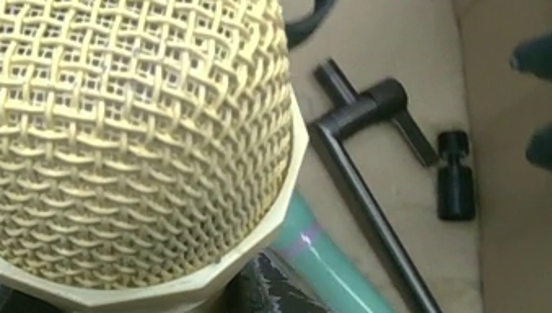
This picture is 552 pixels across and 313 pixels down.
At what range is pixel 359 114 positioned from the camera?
55.3 centimetres

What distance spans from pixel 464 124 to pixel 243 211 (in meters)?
0.533

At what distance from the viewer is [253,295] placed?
0.102 metres

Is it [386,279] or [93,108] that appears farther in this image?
[386,279]

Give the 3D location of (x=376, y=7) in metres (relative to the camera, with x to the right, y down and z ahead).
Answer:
(0.086, -0.130, 0.618)

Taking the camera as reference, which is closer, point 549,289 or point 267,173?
point 267,173

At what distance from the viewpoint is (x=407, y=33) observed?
620 mm

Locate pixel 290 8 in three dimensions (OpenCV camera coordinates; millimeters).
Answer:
(11, -123, 587)

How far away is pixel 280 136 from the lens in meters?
0.104

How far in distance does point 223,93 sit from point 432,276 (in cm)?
50.0

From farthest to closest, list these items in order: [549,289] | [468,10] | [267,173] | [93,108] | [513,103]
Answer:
[468,10]
[513,103]
[549,289]
[267,173]
[93,108]

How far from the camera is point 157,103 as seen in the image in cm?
8.3

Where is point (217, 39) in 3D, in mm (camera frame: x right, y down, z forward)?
(-7, -15, 87)

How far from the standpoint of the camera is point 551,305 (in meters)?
0.483

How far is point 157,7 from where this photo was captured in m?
0.085

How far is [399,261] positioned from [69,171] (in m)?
0.466

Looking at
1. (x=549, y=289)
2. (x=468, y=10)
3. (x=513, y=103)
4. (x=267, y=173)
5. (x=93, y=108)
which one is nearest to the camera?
(x=93, y=108)

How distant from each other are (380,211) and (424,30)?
18.3cm

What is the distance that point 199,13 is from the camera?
0.283 ft

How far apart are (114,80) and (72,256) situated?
2.7cm

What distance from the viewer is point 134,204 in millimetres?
89

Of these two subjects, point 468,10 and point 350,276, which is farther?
point 468,10
